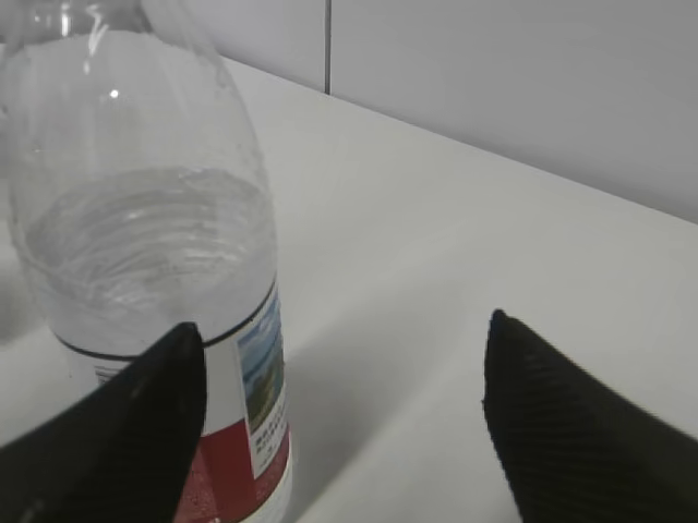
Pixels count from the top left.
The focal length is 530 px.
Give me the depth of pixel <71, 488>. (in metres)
0.063 m.
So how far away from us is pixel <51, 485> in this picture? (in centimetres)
About 6.3 cm.
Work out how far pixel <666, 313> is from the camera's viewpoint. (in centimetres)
It's about 31.6 cm away.
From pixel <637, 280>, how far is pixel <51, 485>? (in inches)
Somewhere around 13.9 in.
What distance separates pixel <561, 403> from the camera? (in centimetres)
About 8.5 cm from the camera.
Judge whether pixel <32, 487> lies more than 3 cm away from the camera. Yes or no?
Yes
